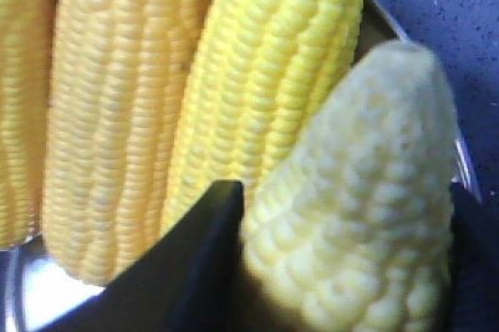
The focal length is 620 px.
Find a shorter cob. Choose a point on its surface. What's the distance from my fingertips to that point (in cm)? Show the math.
Where the fingertips would meet: pixel (341, 231), depth ≈ 12.0 cm
Shorter cob: pixel (341, 286), depth ≈ 9.0 cm
Ahead = object depth - fingertip depth = 9.0 - 12.0 = -3.0 cm
Right of the fingertips ≈ 0.0 cm
Down from the fingertips ≈ 0.0 cm
Straight-line distance = √(ahead² + right² + down²) = √((-3.0)² + 0.0² + 0.0²) = 3.0 cm
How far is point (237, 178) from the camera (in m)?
0.184
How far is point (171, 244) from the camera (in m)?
0.092
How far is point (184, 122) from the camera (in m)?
0.190
